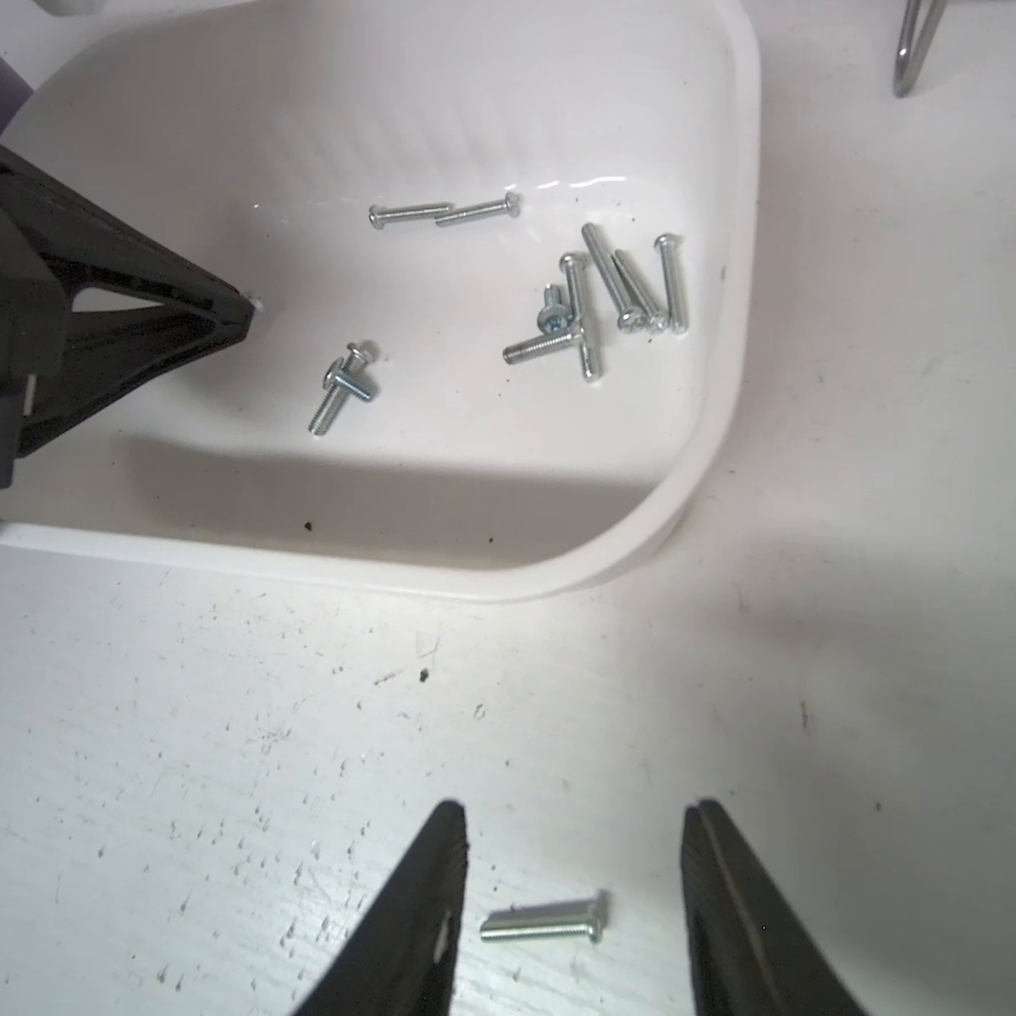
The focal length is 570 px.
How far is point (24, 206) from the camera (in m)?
0.14
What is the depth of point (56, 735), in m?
0.20
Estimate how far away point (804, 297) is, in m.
0.18
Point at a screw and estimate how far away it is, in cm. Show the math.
Pixel: (666, 241)
Opposite edges: (666, 233), (677, 335)
Size in the image = sqrt((677 - 666)**2 + (335 - 233)**2) = 103 px
Real size ~ 3.5 cm
Depth = focal length * real size / size in the image = 570 * 3.5 / 103 = 19.4 cm
